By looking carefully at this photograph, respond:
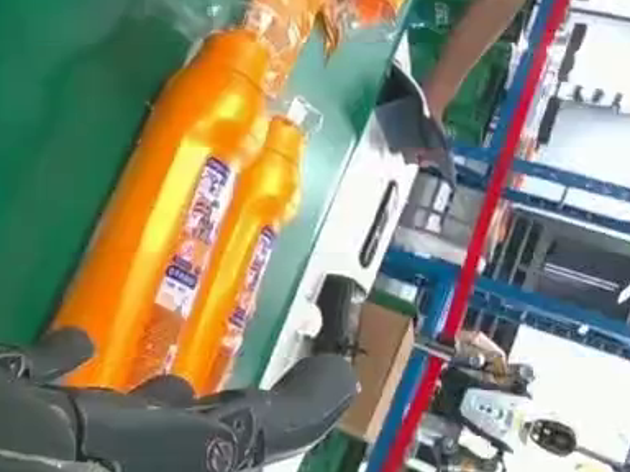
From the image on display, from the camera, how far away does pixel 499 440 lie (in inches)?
153.31

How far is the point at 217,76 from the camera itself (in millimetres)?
445

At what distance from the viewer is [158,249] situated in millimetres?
414

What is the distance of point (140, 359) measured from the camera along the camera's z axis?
0.42 m

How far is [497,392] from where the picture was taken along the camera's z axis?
153.75 inches

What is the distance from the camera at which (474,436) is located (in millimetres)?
3940

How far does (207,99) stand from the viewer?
1.435 feet

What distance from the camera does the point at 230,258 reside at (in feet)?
1.76

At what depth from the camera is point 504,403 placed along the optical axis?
12.770ft
